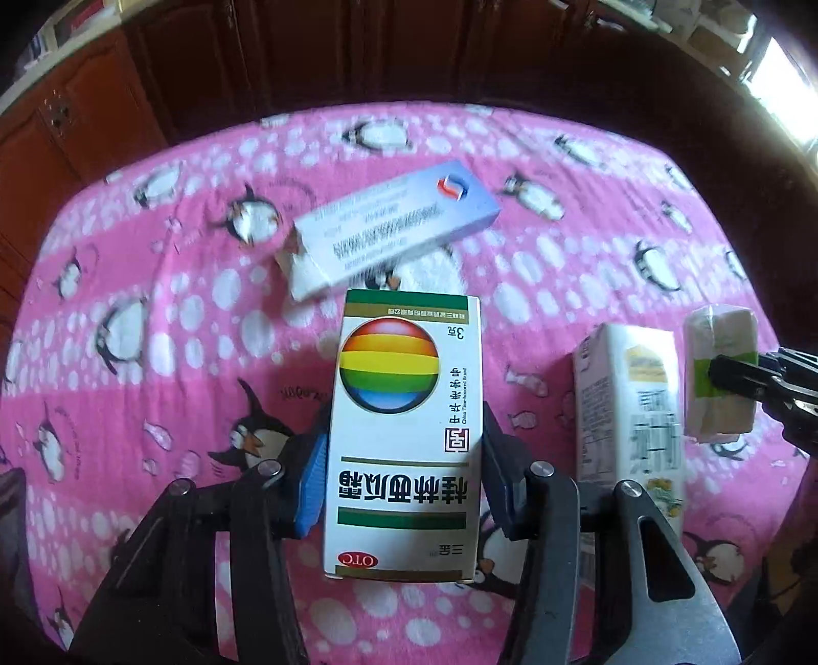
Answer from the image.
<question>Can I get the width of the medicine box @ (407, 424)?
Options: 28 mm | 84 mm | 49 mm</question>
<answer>49 mm</answer>
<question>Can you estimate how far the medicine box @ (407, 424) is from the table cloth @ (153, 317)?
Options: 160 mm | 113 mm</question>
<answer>160 mm</answer>
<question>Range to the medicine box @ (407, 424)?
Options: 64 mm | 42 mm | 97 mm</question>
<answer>97 mm</answer>
